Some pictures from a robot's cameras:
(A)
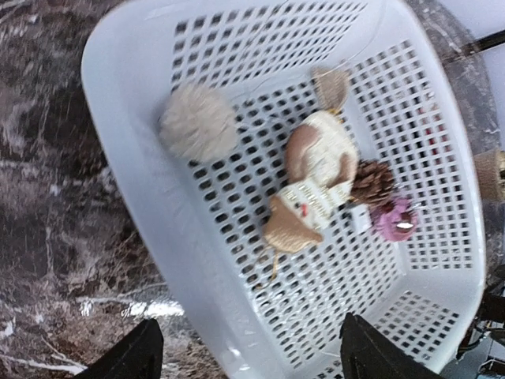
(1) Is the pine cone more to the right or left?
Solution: right
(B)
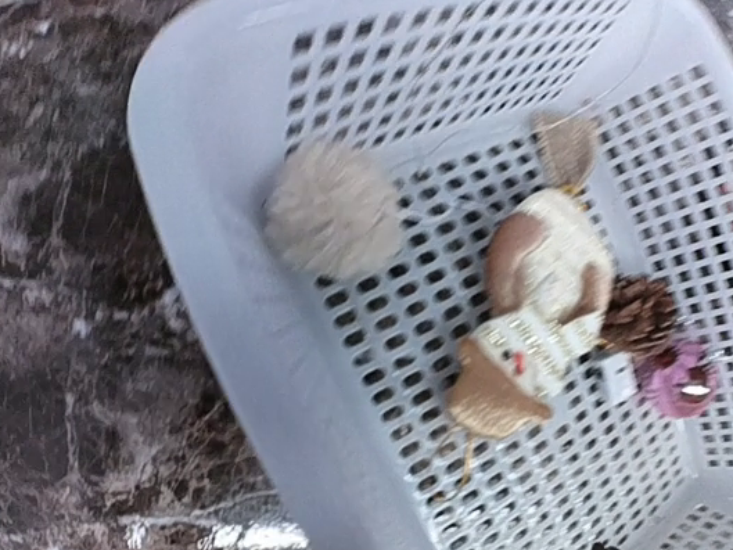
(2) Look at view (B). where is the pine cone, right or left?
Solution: right
